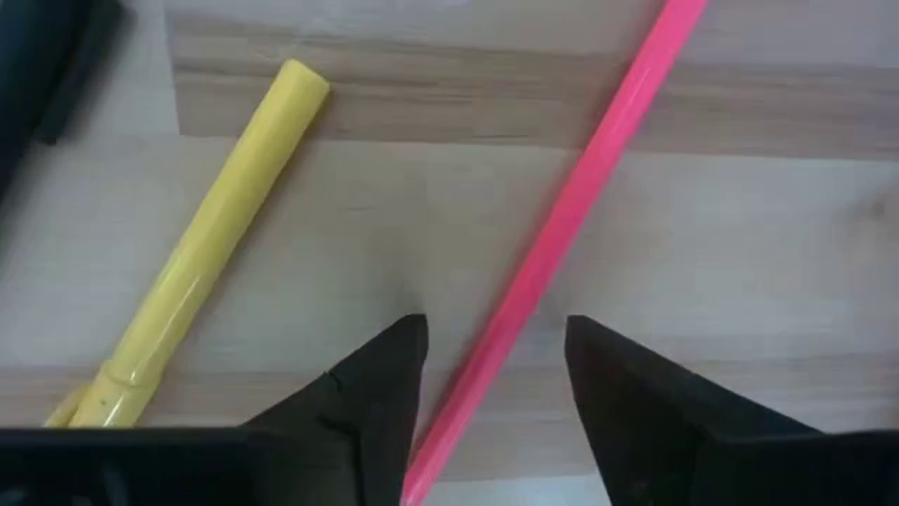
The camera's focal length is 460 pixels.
<question>One statement says the pink pencil near (x=666, y=40) is right of the image centre; another says it is left. Which should be rejected, the second or the first?</question>
<answer>The second.</answer>
<question>Looking through the back of a transparency of this image, is the yellow highlighter near (x=110, y=405) on the left or right of the pink pencil near (x=666, y=40)?</question>
<answer>Right.</answer>
<question>If you read the image row by row starting at the bottom edge, which of the pink pencil near (x=666, y=40) or the yellow highlighter near (x=110, y=405) comes up first?</question>
<answer>The yellow highlighter.</answer>
